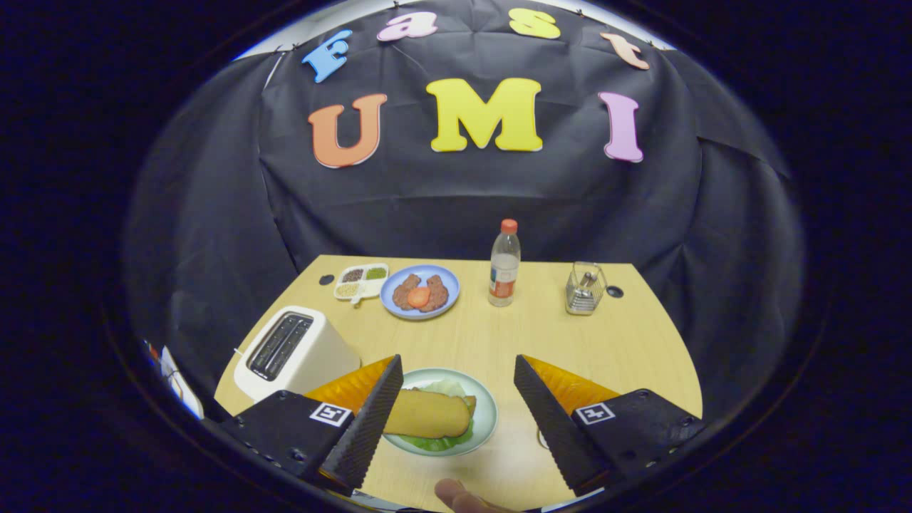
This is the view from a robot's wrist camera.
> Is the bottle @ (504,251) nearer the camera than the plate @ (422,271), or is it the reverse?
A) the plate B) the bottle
B) the bottle
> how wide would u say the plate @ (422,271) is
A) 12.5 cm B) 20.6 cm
B) 20.6 cm
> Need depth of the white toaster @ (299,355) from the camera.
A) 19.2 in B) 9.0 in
B) 9.0 in
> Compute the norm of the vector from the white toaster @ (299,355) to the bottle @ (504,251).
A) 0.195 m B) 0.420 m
B) 0.420 m
